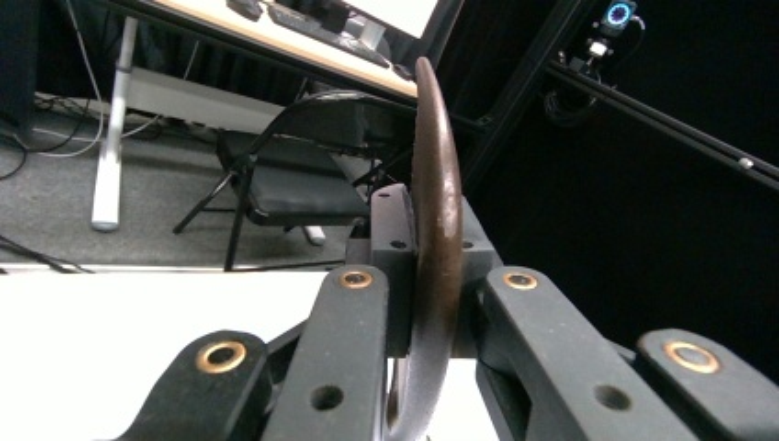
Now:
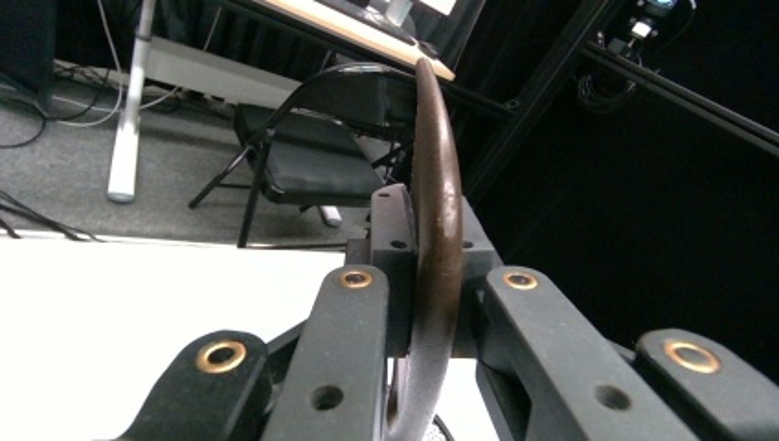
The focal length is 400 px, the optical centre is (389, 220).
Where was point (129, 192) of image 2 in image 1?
[113, 220]
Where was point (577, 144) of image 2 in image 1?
[547, 156]
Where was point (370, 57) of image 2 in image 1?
[347, 84]
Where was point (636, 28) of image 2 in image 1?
[593, 47]
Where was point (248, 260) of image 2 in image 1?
[235, 282]
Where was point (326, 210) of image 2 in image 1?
[310, 229]
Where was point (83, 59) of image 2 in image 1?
[63, 91]
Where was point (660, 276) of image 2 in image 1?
[630, 278]
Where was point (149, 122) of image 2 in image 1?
[131, 149]
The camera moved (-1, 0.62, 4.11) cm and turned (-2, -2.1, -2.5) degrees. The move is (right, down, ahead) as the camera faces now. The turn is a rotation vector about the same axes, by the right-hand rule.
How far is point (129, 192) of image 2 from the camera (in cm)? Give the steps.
In image 1: (113, 220)
Lens distortion: small
With the camera's turn undone = (113, 220) rotated by (2, 2.1, 2.5) degrees = (134, 195)
Disparity in x = 134 - 129 = 5 px, too small to triangulate
Depth ~ 123.4 cm
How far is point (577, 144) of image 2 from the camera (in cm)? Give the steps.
In image 1: (547, 156)
Lens distortion: small
With the camera's turn undone = (547, 156) rotated by (2, 2.1, 2.5) degrees = (568, 148)
Disparity in x = 568 - 577 = -9 px, too small to triangulate
Depth ~ 122.1 cm
